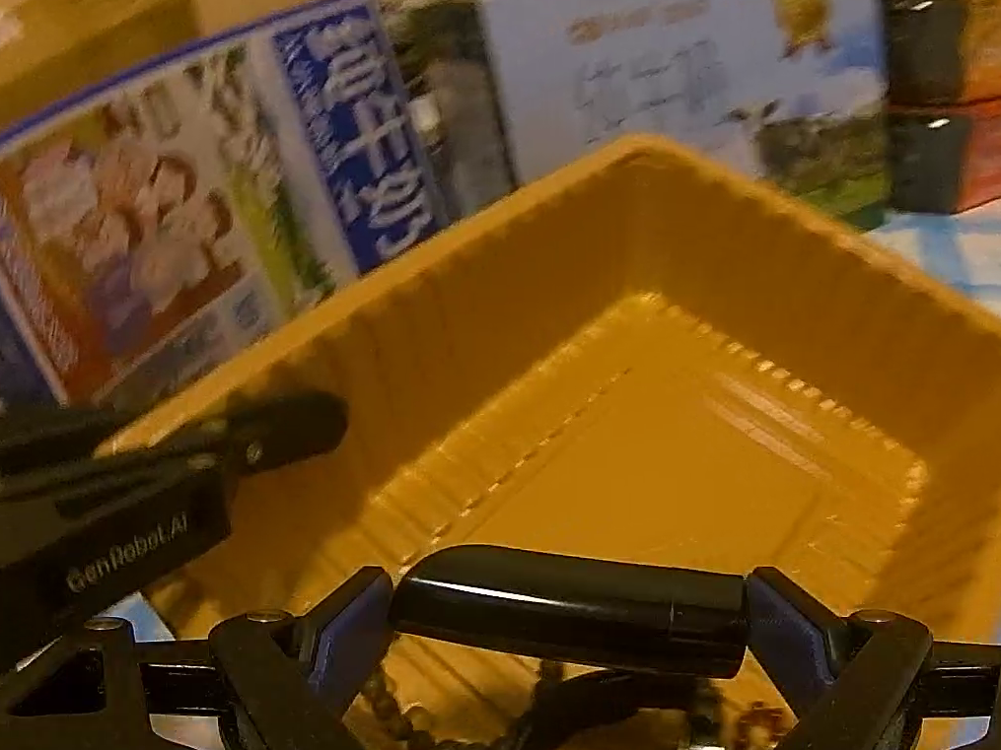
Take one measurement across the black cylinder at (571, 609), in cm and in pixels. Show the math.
Real size ≈ 2.0 cm
Opposite edges: (565, 661), (577, 558)
Size in the image = √((577 - 565)² + (661 - 558)²) = 104 px
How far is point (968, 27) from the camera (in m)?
0.401
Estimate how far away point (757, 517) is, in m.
0.258
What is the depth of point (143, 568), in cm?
14.1
